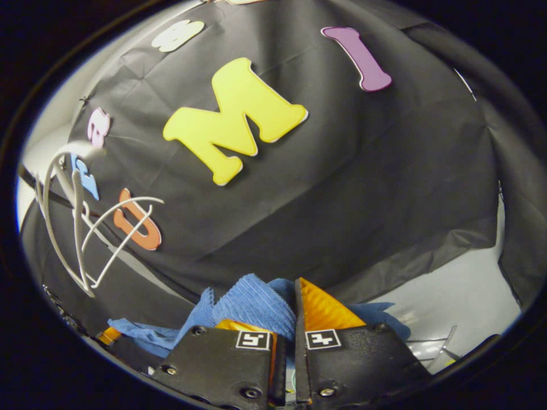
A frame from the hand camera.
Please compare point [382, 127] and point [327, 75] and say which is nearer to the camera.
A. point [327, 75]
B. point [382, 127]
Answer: A
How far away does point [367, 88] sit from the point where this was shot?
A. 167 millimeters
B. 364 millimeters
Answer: B
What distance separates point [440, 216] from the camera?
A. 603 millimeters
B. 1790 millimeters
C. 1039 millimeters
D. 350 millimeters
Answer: A
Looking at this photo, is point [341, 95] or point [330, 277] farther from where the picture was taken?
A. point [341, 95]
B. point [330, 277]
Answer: B
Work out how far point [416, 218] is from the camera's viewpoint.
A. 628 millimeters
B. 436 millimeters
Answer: A
